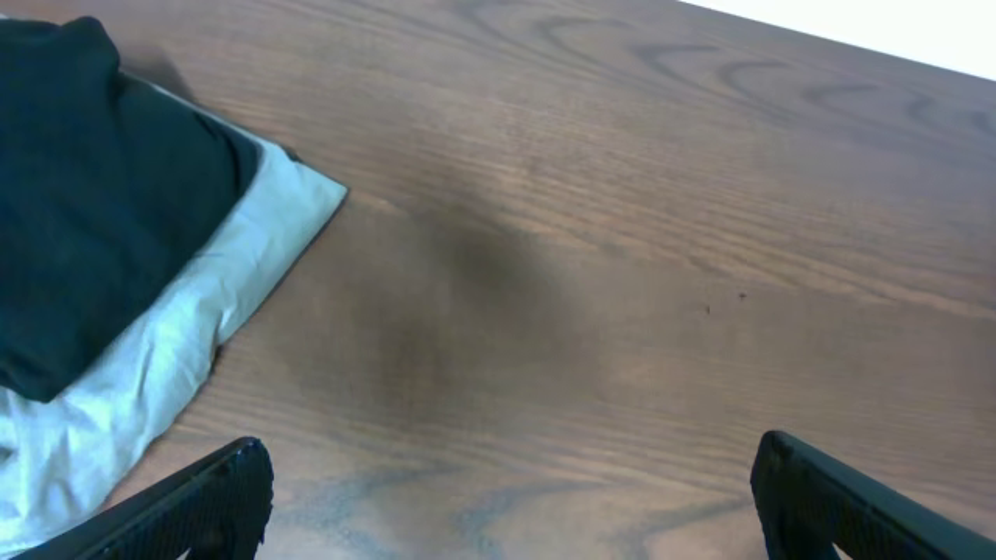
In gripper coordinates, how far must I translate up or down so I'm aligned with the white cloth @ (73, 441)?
down 11.5 centimeters
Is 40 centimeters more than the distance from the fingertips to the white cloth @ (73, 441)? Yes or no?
yes
